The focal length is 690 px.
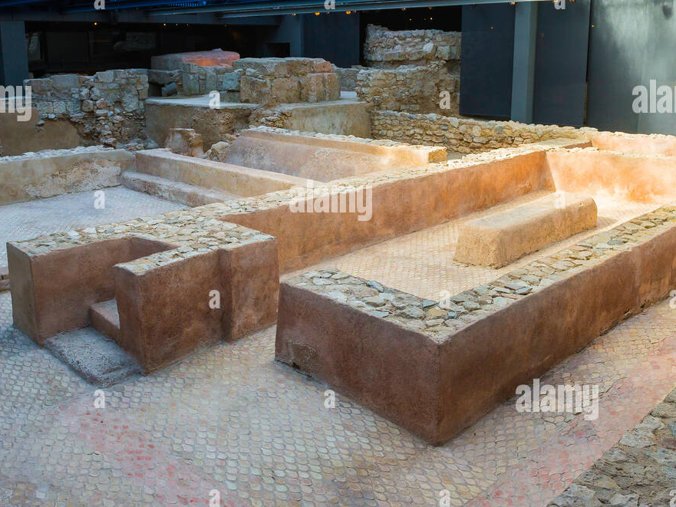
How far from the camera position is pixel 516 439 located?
4628mm

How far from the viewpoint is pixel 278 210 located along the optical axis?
7.36m

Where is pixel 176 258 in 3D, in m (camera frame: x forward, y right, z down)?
(5.84, -1.37, 0.04)

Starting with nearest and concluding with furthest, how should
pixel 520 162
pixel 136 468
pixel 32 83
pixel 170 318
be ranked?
pixel 136 468 → pixel 170 318 → pixel 520 162 → pixel 32 83

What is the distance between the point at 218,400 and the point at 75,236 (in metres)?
2.44

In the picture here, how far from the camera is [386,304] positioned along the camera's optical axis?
5.09 m

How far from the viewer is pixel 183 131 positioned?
46.1 feet

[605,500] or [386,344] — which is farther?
[386,344]

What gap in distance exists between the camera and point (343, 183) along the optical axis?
8521 millimetres

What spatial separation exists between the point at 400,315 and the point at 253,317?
1899 millimetres

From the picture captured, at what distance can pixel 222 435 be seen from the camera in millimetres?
4748

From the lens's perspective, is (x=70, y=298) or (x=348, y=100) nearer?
(x=70, y=298)

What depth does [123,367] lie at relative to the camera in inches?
225

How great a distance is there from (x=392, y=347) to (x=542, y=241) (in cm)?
419

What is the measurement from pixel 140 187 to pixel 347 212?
16.3 feet

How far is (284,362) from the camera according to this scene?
5.74 meters

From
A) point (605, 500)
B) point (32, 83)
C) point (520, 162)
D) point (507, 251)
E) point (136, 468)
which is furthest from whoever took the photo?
point (32, 83)

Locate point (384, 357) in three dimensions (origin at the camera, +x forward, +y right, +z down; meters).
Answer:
(4.87, 0.33, 0.72)

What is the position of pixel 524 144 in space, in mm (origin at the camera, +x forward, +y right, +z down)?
(12435, 3349, -1959)

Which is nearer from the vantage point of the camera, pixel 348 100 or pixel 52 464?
pixel 52 464

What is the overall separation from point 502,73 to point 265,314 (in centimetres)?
1200

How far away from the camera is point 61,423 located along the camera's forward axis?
16.1 ft

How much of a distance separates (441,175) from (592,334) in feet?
12.2
